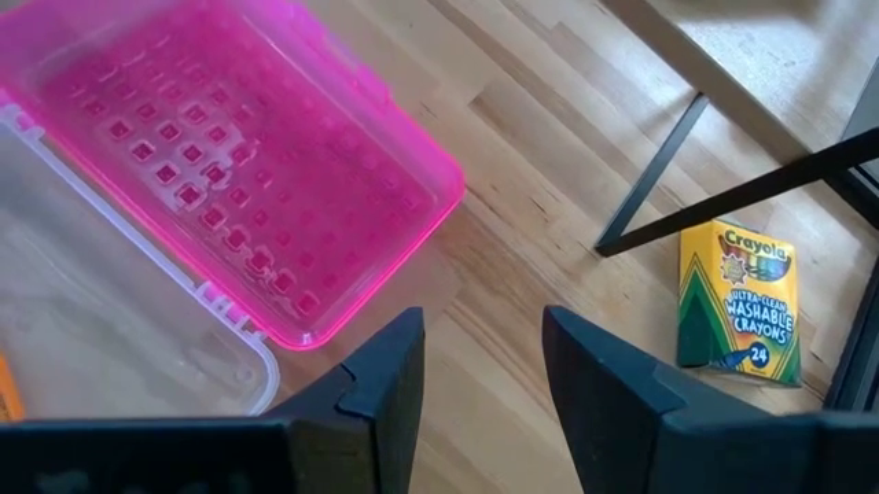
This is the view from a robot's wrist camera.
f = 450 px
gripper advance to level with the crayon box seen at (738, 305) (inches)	6
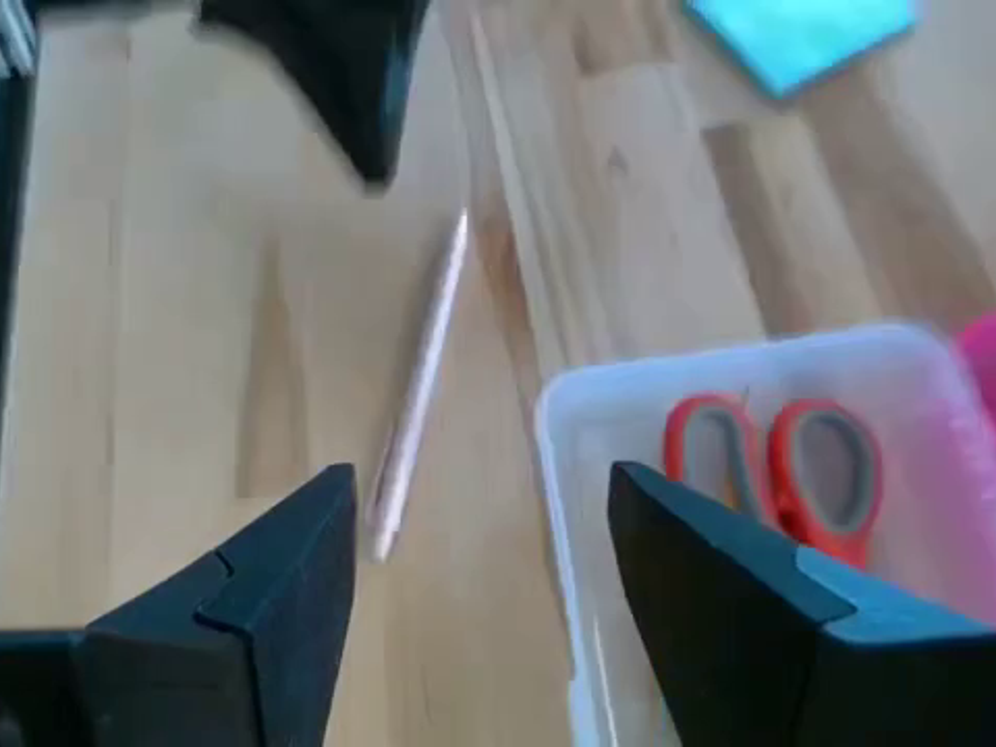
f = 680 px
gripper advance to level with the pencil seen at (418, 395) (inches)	6
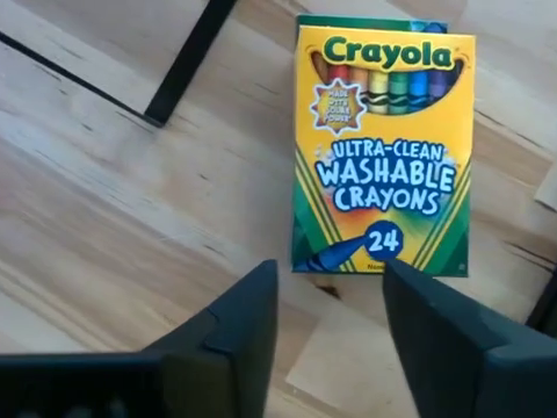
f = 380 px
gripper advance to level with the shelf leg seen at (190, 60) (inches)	4
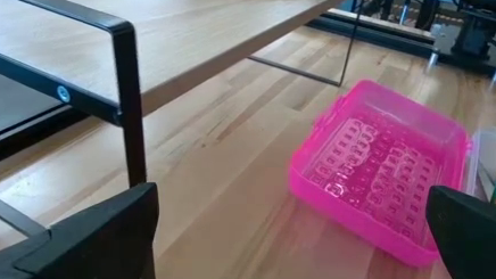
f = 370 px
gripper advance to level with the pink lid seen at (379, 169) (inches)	9
